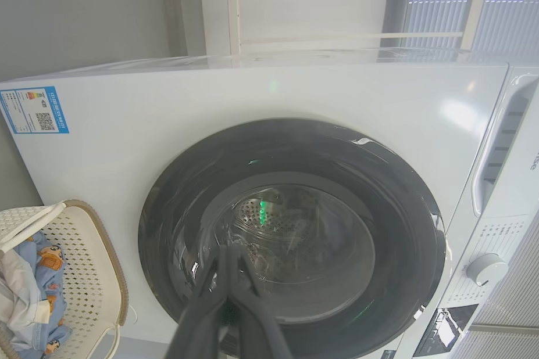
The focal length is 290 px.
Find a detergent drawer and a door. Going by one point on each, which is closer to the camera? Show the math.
Detergent drawer: pixel (509, 145), depth ≈ 34.0 cm
Door: pixel (404, 221), depth ≈ 38.7 cm
Compare the depths: 34.0 < 38.7
Closer: detergent drawer
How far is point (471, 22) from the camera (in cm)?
75.9
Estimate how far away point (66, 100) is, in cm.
39.1
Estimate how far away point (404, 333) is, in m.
0.541
